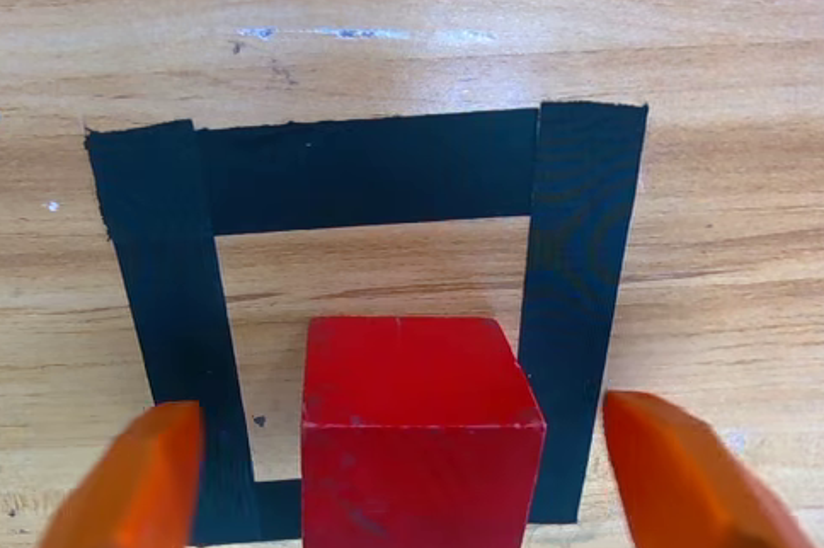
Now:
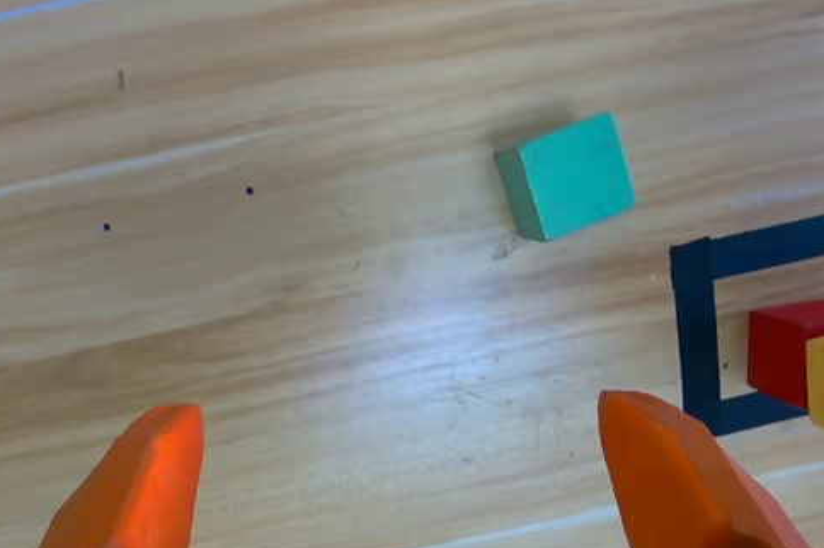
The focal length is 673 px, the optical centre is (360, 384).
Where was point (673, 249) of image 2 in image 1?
[94, 139]
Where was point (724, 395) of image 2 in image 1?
[260, 474]
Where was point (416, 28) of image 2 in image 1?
out of view
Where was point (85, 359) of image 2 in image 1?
out of view
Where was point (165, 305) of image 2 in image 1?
out of view
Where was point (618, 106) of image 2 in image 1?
out of view
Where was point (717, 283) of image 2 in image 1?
[224, 244]
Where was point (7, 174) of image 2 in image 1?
out of view
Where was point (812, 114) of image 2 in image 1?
out of view
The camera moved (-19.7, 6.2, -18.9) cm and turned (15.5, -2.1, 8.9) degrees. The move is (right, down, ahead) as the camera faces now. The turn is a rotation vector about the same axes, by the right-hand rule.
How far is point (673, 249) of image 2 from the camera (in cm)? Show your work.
Match in image 1: (94, 139)
Lens distortion: small
With the camera's turn undone = (94, 139) rotated by (-15.5, 2.1, -8.9) degrees = (116, 371)
Disparity in x = 116 - 673 = -557 px
Pixels from centre = 116 - 360 = -244 px
Depth = (focal length × move right - pixels from centre × move ahead) / disparity = (673 × (-19.7) - (-244) × (-18.9)) / (-557) = (-13258.1 - 4611.6) / (-557) = -17869.7 / (-557) = 32.1 cm
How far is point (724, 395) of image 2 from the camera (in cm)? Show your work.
Match in image 1: (260, 474)
Lens distortion: small
With the camera's turn undone = (260, 474) rotated by (-15.5, 2.1, -8.9) degrees = (309, 684)
Disparity in x = 309 - 724 = -415 px
Pixels from centre = 309 - 360 = -51 px
Depth = (focal length × move right - pixels from centre × move ahead) / disparity = (673 × (-19.7) - (-51) × (-18.9)) / (-415) = (-13258.1 - 963.9) / (-415) = -14222 / (-415) = 34.3 cm
